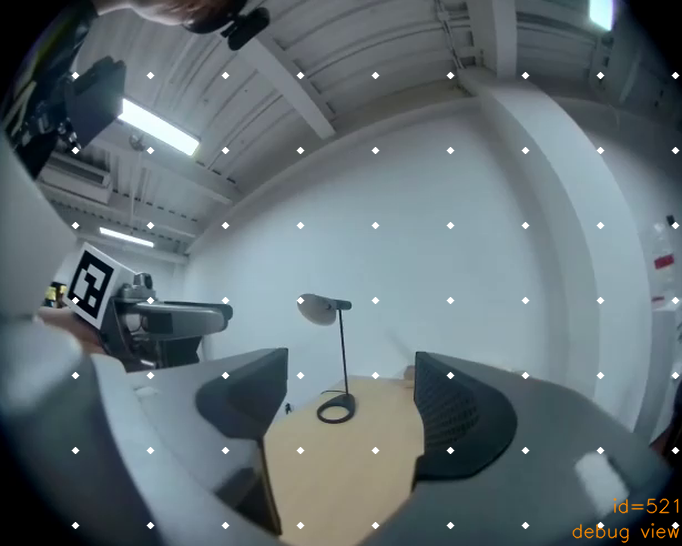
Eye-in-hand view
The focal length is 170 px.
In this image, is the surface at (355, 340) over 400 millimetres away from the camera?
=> yes
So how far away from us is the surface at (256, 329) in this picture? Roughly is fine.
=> 1466 millimetres
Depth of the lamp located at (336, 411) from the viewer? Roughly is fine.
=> 551 millimetres
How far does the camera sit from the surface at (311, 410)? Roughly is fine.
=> 569 millimetres
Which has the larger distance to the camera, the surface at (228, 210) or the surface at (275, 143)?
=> the surface at (228, 210)
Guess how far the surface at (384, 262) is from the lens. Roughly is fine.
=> 974 millimetres
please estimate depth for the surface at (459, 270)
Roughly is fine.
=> 759 millimetres
